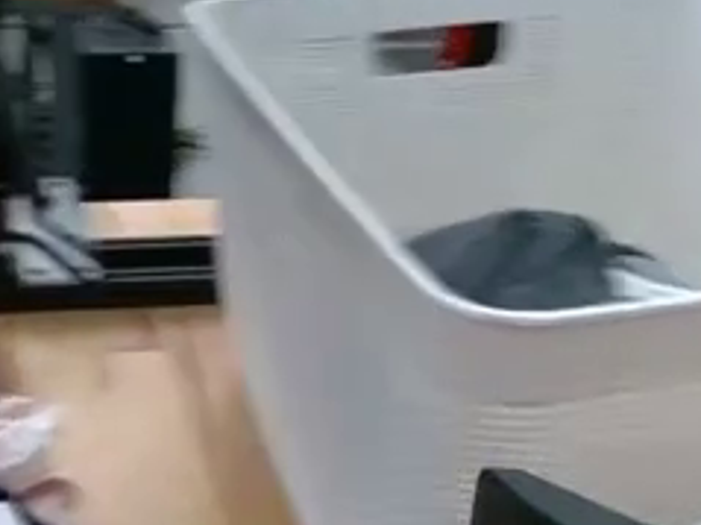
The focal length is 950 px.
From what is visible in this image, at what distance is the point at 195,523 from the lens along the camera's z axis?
46.8 centimetres

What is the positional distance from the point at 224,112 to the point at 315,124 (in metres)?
0.119

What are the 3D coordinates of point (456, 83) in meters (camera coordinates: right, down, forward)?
(0.056, -0.101, 0.589)

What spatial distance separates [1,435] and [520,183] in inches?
13.85

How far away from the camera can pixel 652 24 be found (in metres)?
0.611

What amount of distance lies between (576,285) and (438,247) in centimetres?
4.6

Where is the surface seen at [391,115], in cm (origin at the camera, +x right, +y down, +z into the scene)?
(2.0, -8.3, 58.1)

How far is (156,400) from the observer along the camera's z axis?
563 mm

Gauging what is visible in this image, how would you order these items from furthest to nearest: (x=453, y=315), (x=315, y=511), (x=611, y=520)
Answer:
(x=315, y=511)
(x=453, y=315)
(x=611, y=520)

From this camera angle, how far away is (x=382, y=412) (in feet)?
0.974

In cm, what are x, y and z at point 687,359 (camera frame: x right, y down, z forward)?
(8.0, 2.5, 25.7)

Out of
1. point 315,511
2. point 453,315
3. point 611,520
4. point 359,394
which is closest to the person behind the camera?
point 611,520

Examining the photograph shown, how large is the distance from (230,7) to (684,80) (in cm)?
26.3

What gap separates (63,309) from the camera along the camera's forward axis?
0.644m

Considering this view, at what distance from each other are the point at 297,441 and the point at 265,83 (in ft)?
0.716

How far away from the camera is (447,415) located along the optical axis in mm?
256

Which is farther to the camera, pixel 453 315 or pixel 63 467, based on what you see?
pixel 63 467

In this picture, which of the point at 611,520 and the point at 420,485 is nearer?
the point at 611,520

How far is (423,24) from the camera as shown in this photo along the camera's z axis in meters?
0.571

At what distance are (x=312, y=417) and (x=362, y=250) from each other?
0.129 meters

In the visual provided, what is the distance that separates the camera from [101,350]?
0.606m

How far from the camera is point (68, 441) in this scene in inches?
20.20

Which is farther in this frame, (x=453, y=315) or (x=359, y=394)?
(x=359, y=394)
